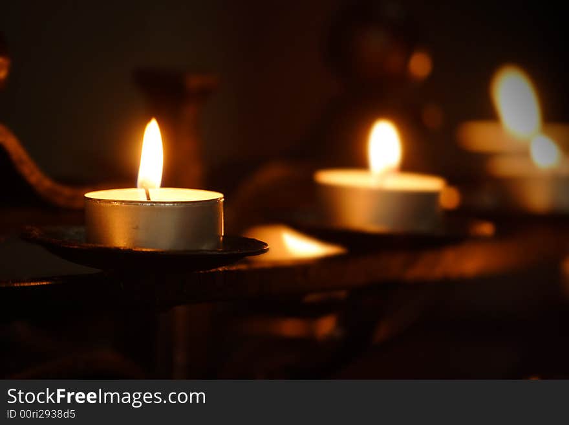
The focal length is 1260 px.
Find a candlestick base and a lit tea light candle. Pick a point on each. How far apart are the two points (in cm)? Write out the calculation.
Candlestick base: pixel (138, 257), depth ≈ 33.8 cm
Lit tea light candle: pixel (154, 210), depth ≈ 35.0 cm
Difference across the image ≈ 1.3 cm
Depth difference = 35.0 - 33.8 = 1.2 cm
Straight-line distance = sqrt(difference across the image^2 + depth difference^2) = sqrt(1.3^2 + 1.2^2) = 1.8 cm
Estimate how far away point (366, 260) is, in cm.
45.1
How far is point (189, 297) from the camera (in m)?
0.362
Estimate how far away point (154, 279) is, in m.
0.356
